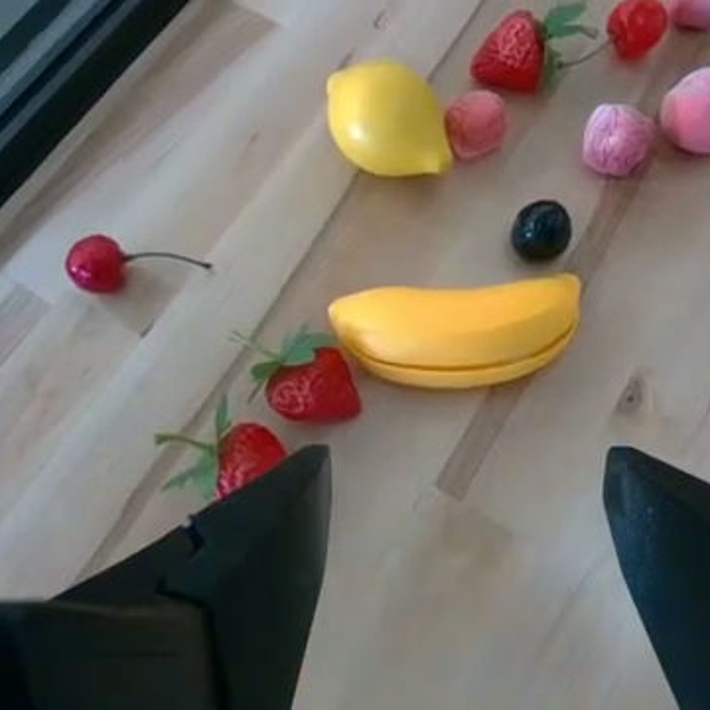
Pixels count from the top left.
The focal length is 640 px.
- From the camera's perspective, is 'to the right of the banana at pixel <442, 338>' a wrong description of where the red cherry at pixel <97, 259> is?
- Yes
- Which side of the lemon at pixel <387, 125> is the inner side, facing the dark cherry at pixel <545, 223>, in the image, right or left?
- Right
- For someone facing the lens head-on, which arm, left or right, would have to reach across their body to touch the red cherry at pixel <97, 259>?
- Left
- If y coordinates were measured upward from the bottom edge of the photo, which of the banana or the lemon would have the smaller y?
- The banana
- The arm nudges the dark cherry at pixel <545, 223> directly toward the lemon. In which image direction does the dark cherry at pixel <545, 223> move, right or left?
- Left
